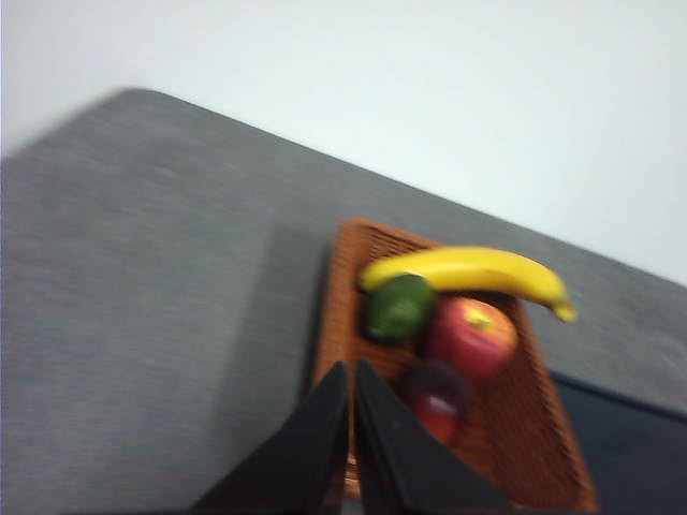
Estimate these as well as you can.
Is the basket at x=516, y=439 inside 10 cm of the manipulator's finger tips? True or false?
false

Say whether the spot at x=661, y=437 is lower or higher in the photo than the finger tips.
lower

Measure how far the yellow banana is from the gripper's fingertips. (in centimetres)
36.4 cm

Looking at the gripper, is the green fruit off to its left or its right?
right

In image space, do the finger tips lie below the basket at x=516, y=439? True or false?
false

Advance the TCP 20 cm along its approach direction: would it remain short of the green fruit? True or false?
true

